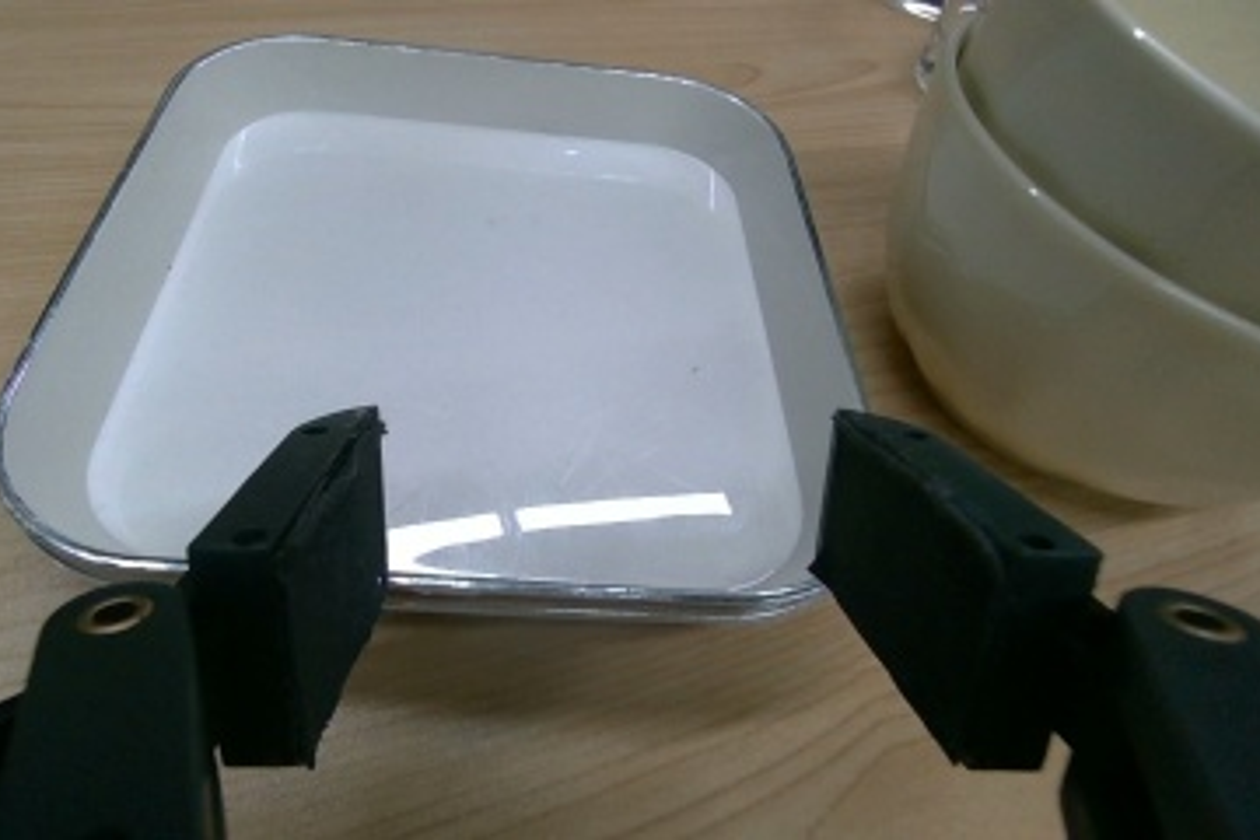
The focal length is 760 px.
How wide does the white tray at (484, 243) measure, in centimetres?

15.1 centimetres, roughly.

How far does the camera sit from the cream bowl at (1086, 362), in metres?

I'd say 0.129 metres.

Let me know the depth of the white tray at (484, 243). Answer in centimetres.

About 18.6 centimetres from the camera.

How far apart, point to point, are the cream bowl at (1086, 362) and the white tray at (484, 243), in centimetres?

My estimate is 12.5 centimetres.

